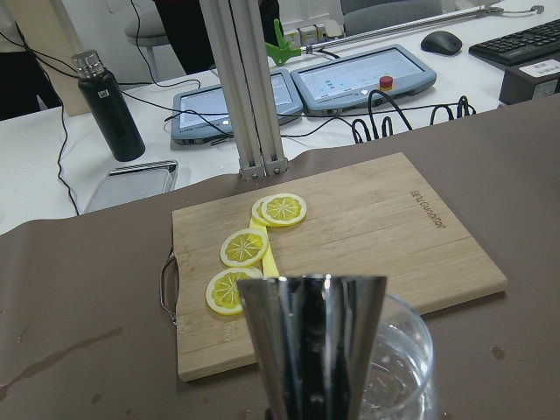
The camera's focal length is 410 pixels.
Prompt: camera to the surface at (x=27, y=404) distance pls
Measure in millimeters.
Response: 393mm

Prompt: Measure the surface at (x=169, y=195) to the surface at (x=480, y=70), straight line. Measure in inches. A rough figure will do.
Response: 31in

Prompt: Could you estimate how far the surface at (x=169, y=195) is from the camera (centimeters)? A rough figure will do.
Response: 60cm

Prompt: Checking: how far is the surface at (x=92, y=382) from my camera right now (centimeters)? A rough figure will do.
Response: 40cm

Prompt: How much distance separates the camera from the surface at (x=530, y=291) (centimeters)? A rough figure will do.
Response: 40cm

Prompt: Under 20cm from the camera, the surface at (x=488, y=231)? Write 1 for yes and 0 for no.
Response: 0

